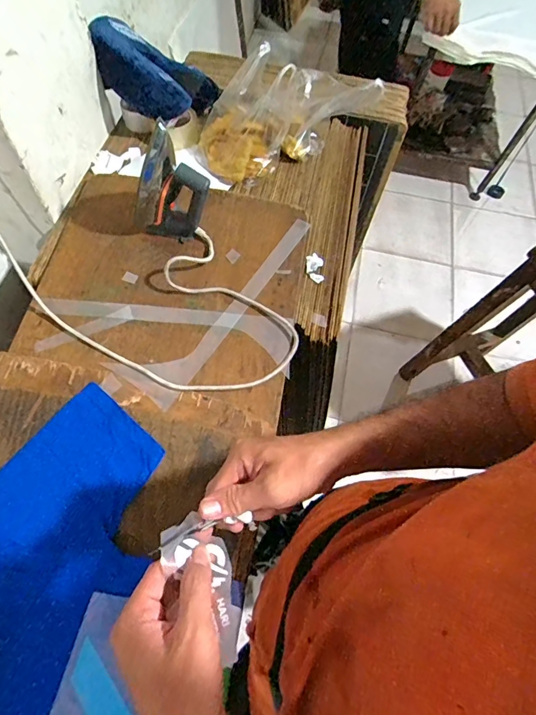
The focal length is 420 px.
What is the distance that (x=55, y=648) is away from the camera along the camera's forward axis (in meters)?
0.518

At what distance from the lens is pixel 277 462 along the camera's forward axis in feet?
1.153

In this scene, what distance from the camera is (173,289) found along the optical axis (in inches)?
28.51

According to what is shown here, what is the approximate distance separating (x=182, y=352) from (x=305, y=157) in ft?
1.759

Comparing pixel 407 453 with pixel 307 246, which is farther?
pixel 307 246

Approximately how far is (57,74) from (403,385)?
4.522 feet

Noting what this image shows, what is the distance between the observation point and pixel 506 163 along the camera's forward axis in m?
2.026

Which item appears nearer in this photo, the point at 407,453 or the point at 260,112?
the point at 407,453

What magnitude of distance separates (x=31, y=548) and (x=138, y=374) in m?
0.267

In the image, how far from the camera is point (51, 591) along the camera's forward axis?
0.537 metres

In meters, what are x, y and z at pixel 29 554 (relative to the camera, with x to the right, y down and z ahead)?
(-0.308, 0.252, 0.548)

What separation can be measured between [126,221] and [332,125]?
0.568 meters

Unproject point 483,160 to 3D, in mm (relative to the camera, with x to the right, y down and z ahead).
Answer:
(1006, -923, 1944)

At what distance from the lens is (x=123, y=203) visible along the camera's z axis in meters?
0.785

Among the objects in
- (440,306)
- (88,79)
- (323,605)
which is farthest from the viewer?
(440,306)

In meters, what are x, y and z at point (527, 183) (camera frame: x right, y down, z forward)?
(1.267, -0.853, 2.048)

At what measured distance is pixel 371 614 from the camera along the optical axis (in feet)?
1.005

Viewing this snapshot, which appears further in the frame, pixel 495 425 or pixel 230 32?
pixel 230 32

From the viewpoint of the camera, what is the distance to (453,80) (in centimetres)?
200.9

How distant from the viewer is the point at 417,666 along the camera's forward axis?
261mm

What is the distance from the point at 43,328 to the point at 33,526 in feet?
1.012

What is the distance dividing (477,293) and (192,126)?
1369 mm

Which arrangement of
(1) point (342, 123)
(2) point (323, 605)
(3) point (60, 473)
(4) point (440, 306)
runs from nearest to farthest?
(2) point (323, 605) < (3) point (60, 473) < (1) point (342, 123) < (4) point (440, 306)
